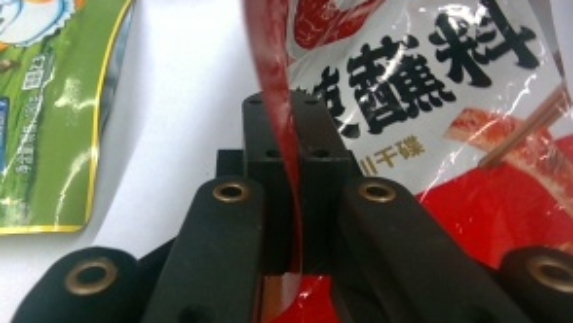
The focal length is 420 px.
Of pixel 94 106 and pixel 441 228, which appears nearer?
pixel 441 228

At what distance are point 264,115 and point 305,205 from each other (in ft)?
0.10

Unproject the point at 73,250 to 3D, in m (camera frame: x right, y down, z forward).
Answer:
(-0.079, 0.033, 0.151)

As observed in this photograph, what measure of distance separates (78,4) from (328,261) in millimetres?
176

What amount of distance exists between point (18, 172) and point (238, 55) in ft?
0.36

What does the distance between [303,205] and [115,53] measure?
0.493 ft

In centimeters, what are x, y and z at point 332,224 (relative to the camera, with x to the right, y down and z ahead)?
(0.9, 1.2, 8.5)

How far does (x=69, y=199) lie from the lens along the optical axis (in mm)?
147

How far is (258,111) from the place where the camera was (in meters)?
0.11

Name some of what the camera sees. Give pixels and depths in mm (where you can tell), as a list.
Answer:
- red packet (427, 59)
- white table (174, 107): 185 mm

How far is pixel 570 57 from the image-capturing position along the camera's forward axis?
0.21m

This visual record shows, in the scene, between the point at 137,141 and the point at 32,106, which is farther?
the point at 137,141

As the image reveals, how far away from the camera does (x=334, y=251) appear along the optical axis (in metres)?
0.09

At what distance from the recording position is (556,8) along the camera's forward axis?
0.742 ft

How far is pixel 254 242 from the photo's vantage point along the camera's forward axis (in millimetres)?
66

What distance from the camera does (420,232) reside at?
2.72 inches

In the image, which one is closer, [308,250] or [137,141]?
[308,250]

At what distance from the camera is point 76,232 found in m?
0.15
